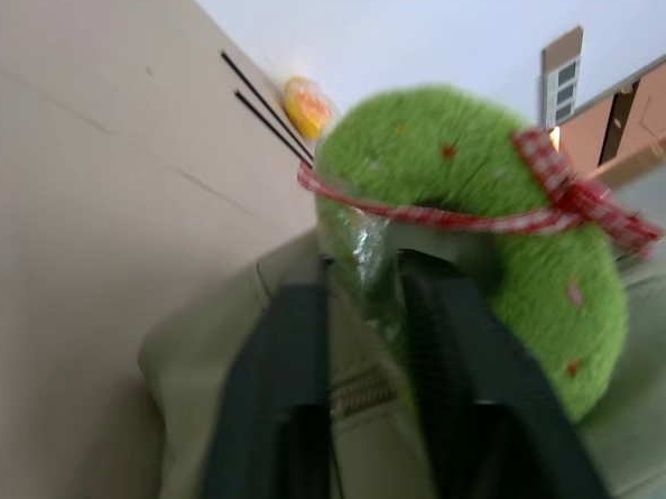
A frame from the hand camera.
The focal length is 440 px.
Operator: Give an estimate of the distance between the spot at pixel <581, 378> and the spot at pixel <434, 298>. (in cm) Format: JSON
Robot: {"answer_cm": 3.2}
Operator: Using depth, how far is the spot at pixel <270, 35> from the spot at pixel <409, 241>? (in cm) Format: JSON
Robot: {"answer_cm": 61.3}
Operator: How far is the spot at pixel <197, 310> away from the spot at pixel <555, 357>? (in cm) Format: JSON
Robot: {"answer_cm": 9.8}
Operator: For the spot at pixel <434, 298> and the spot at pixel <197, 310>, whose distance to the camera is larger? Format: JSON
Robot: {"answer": "spot at pixel <197, 310>"}
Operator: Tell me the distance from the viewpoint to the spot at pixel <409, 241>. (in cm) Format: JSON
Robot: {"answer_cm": 9.5}
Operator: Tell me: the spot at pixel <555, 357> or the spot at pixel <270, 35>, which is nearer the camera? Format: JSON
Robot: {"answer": "spot at pixel <555, 357>"}
